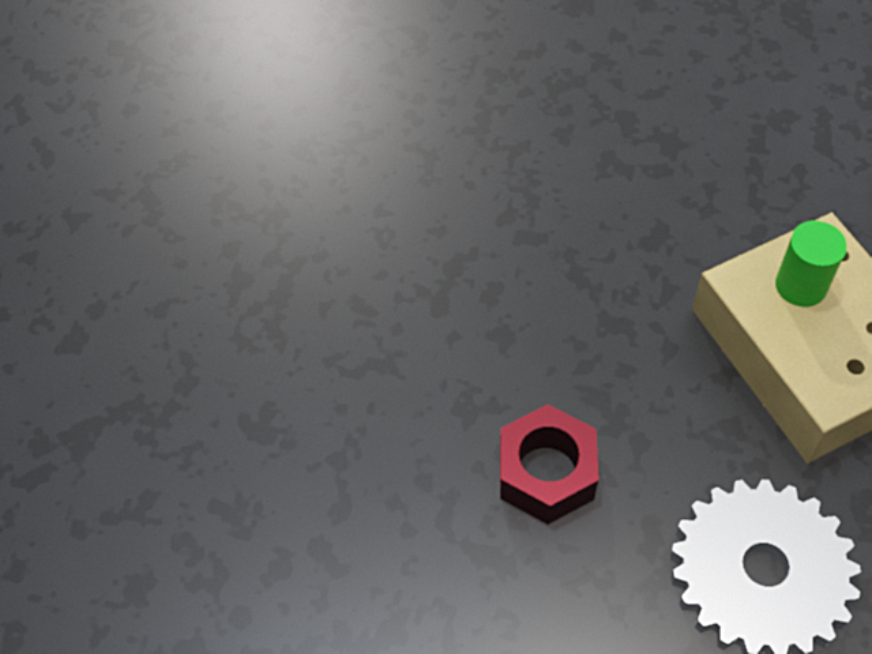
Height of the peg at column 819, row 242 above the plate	1 inch
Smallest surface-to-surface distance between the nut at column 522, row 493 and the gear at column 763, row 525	1 inch
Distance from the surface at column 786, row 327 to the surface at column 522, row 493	4 inches
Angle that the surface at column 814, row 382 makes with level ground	0 degrees
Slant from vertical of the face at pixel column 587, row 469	90 degrees
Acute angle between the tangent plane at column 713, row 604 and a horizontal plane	0 degrees
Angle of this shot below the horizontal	59 degrees
